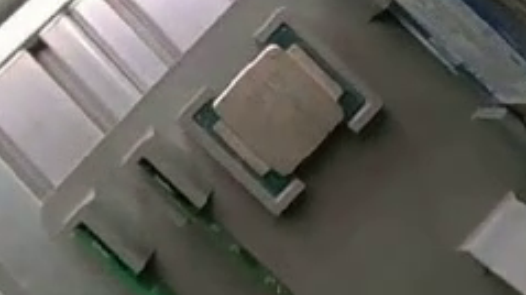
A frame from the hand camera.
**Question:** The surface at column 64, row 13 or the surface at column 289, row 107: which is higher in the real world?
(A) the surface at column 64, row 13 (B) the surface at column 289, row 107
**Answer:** B

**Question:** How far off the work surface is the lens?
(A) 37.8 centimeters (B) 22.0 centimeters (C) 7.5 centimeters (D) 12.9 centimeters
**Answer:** A

